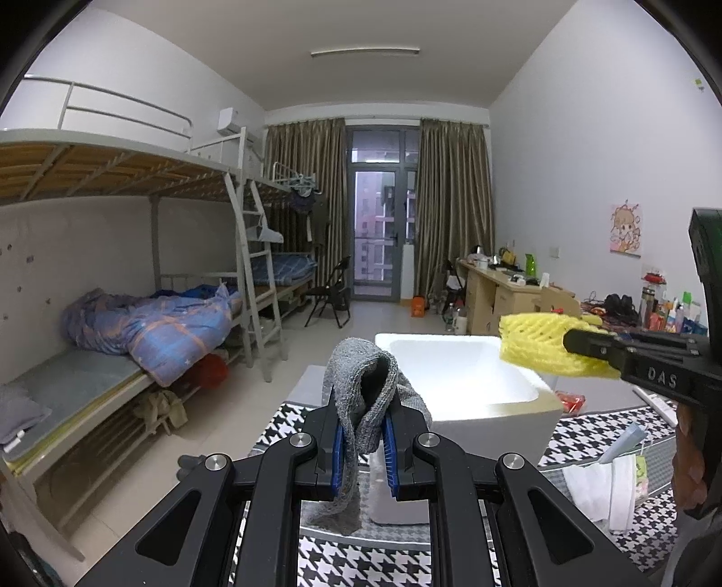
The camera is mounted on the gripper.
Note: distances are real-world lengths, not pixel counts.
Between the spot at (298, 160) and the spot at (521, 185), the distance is 3.01m.
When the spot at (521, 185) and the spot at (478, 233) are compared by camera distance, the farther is the spot at (478, 233).
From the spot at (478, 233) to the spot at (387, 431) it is 3.96m.
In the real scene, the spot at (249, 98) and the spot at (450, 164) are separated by 3.05m, point to point.
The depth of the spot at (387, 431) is 0.08m.
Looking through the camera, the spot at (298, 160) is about 3.53m away.
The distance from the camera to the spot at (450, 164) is 3.33m.
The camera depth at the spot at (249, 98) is 2.83m.
